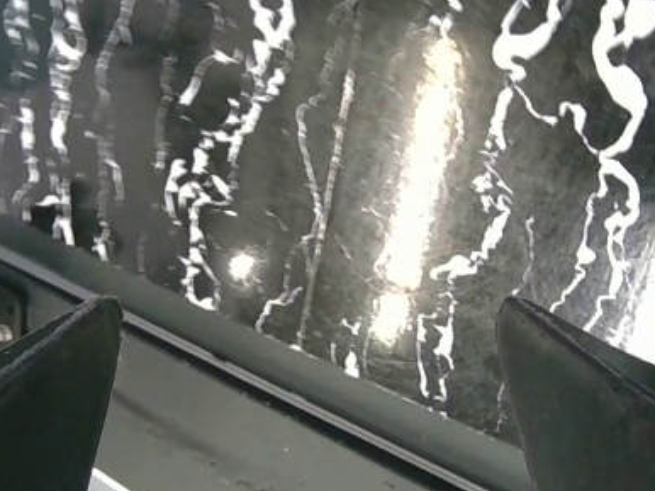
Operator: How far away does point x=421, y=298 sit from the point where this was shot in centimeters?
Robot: 32.8cm
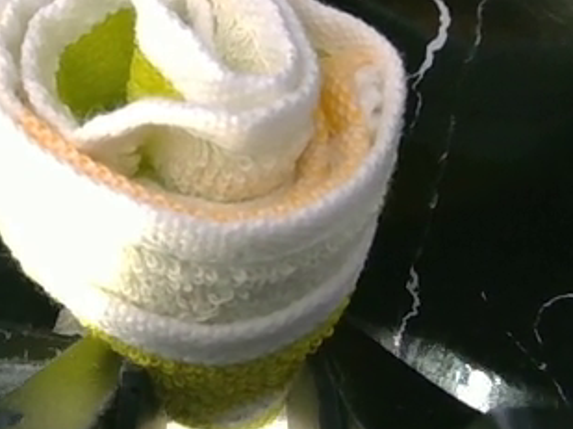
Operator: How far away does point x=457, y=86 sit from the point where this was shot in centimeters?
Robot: 9.9cm
